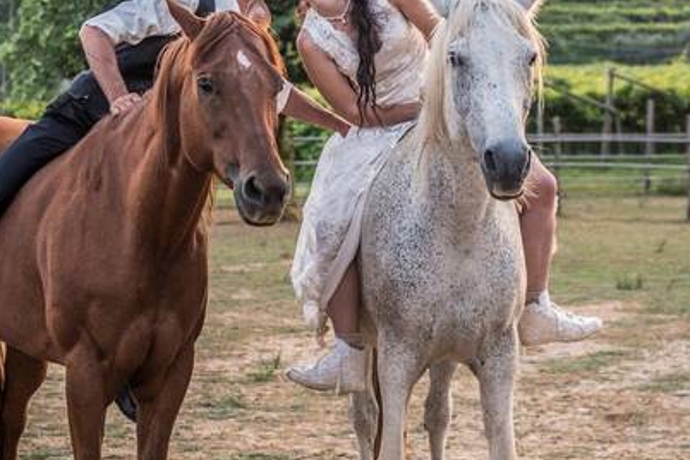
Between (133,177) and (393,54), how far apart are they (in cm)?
130

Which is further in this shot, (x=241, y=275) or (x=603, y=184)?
(x=603, y=184)

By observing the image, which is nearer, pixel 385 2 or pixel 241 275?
pixel 385 2

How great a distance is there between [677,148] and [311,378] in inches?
1294

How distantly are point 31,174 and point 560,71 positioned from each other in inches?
1609

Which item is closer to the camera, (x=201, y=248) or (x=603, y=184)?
(x=201, y=248)

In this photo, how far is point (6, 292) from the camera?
493 centimetres

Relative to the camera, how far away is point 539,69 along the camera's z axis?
4.51m

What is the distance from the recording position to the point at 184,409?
8225 mm

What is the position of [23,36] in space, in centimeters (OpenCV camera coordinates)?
(-511, -306, 2218)

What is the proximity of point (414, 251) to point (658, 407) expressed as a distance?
13.2 ft

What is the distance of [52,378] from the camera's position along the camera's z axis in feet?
32.1

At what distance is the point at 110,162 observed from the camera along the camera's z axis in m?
4.52

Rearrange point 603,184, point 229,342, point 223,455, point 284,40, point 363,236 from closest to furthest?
point 363,236, point 223,455, point 229,342, point 284,40, point 603,184

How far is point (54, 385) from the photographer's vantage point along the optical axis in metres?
9.35

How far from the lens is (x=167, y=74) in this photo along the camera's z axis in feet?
14.0

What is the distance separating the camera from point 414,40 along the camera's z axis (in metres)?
5.23

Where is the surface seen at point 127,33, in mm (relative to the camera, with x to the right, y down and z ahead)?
(-774, -700, 4990)

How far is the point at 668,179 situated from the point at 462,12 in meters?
26.8

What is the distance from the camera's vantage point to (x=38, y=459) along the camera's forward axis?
7073 millimetres

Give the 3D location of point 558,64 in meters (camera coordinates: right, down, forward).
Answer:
(9.51, -7.39, 63.08)

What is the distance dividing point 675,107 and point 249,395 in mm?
32162

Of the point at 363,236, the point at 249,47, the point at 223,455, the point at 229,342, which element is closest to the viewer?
the point at 249,47
